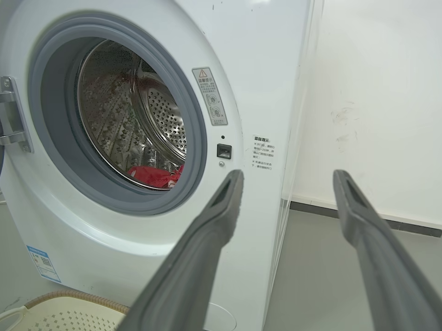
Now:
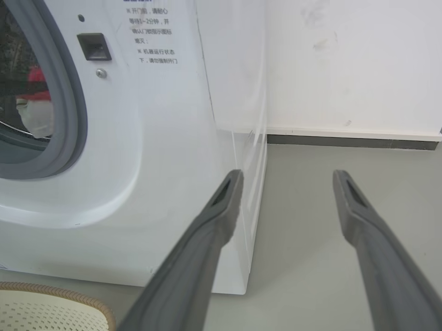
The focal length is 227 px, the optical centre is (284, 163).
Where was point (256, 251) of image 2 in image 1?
[270, 307]
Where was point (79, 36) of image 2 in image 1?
[218, 144]
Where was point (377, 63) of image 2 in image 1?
[388, 157]
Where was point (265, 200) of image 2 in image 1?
[282, 261]
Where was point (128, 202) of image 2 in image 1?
hidden
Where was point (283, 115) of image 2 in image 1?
[306, 187]
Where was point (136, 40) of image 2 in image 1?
[253, 156]
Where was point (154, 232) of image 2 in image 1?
hidden
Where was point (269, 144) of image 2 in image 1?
[290, 210]
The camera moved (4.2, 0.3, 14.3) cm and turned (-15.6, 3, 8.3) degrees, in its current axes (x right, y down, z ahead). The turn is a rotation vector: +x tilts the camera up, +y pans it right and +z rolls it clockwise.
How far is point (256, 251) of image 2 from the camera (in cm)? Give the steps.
In image 1: (270, 307)
Lens distortion: small
With the camera's turn undone = (270, 307) rotated by (15.6, -3, -8.3) degrees = (275, 233)
Shift in x = 275 − 256 = 19 px
Pixels from centre = 275 − 284 = -9 px
Depth = (focal length × move right − pixels from centre × move ahead) ÷ shift = (227 × 4.2 − (-9) × 14.3) ÷ 19 = (953.4 − (-128.7)) ÷ 19 = 1082.1 ÷ 19 = 57.0 cm
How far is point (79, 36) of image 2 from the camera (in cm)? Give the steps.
In image 1: (218, 144)
Lens distortion: too large to triangulate
Depth by eye ≈ 18.0 cm
